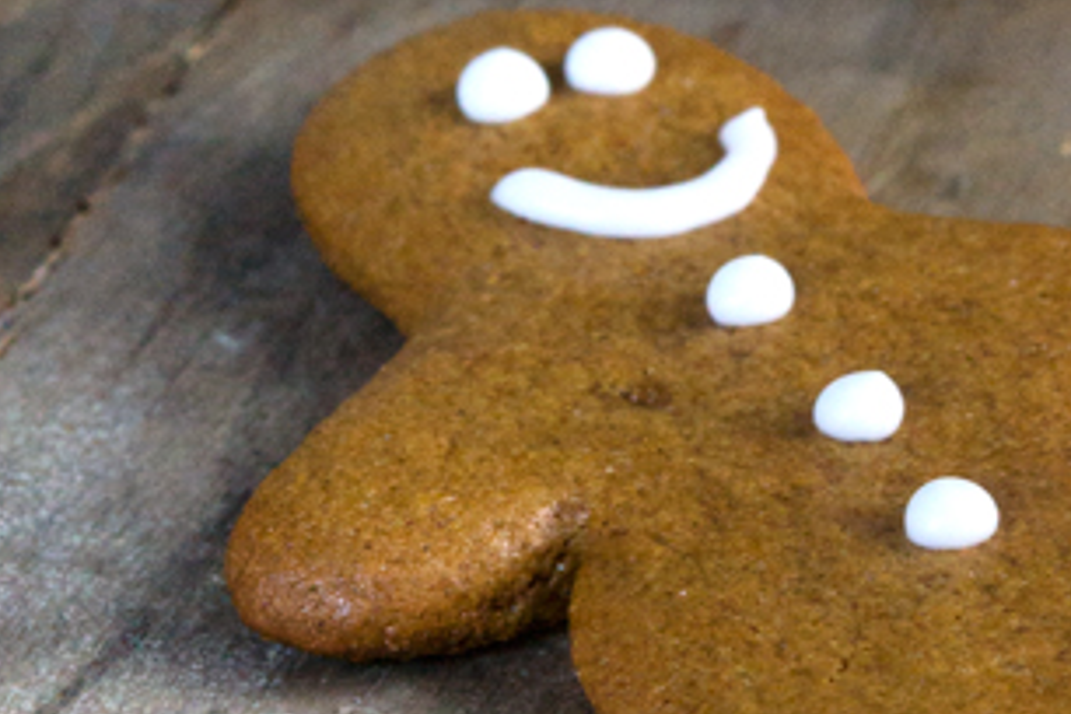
Q: the depth at the white icing smile at pixel <649, 201>?
A) 352 mm
B) 760 mm
A: A
Q: Camera-to-gingerbread man cookie at pixel <890, 547> range?
A) 164 mm
B) 647 mm
C) 326 mm
D) 83 mm
A: C
Q: need distance the cookie head at pixel <547, 152> to the white icing smile at pixel <649, 201>
Roughly is fine.
A: 10 mm
Q: Tell me the distance between the camera and the point at <530, 54>.
A) 793 mm
B) 367 mm
C) 249 mm
D) 539 mm
A: B
Q: Between the point at <530, 54> and the gingerbread man cookie at pixel <890, 547>, how far is it?
A) 25 mm
B) 12 mm
C) 55 mm
A: C
Q: What's the depth to the cookie head at pixel <547, 152>?
A) 358 mm
B) 86 mm
C) 42 mm
D) 176 mm
A: A
Q: what is distance of the point at <824, 502> to the camera
A) 642 mm
B) 329 mm
C) 169 mm
A: B
Q: What distance is there between the point at <362, 712> and the point at <880, 365>?
A) 17 mm
B) 26 mm
C) 40 mm
A: C
